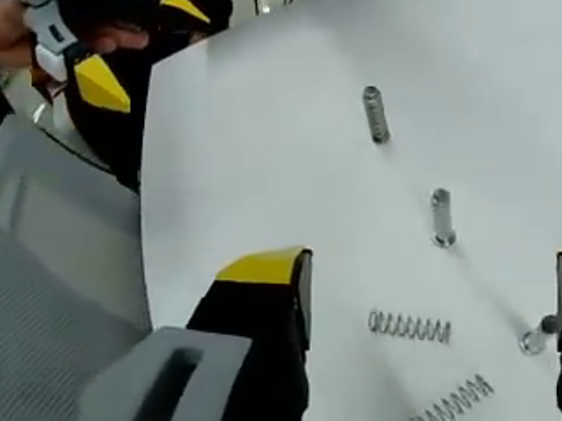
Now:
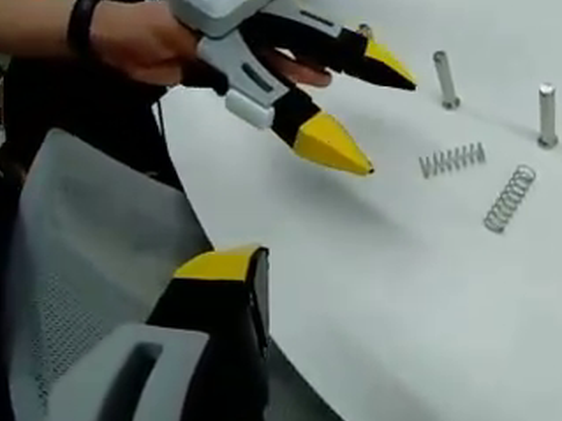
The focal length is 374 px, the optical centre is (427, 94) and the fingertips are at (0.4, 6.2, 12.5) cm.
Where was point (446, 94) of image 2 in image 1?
[440, 230]
